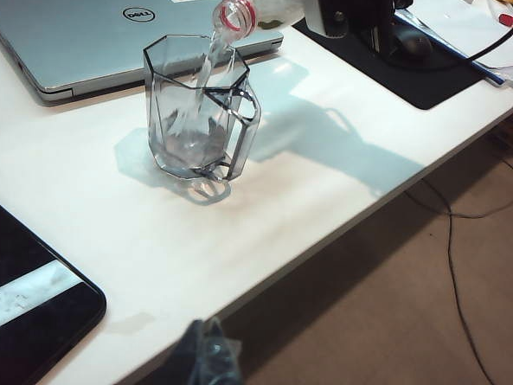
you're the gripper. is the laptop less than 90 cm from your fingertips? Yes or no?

Yes.

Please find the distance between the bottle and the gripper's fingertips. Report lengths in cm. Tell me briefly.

Close to 27.1 cm.

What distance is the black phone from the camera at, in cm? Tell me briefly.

About 24.3 cm from the camera.

